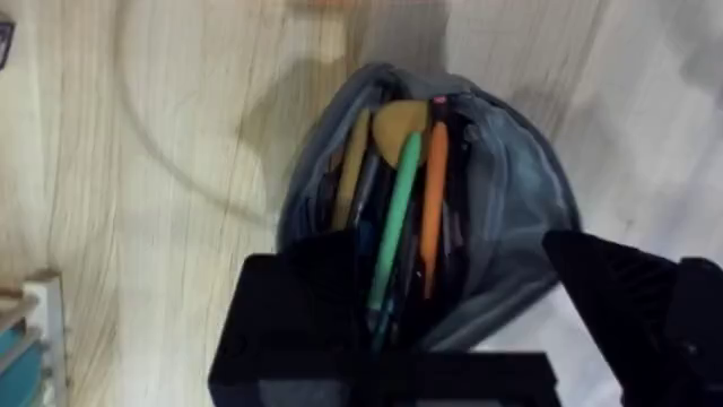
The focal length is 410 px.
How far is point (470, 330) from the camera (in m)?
0.225
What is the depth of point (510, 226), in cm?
22.1
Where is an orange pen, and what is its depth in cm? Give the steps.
Position in the image: (435, 204)
Endpoints: (426, 298), (439, 121)
Apparent span = √((439 − 426)² + (298 − 121)²) = 177 px
Physical span ≈ 10.7 cm
Distance from the camera = focal length × physical span ÷ apparent span = 410 × 10.7 ÷ 177 = 24.8 cm
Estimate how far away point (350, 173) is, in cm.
24.1
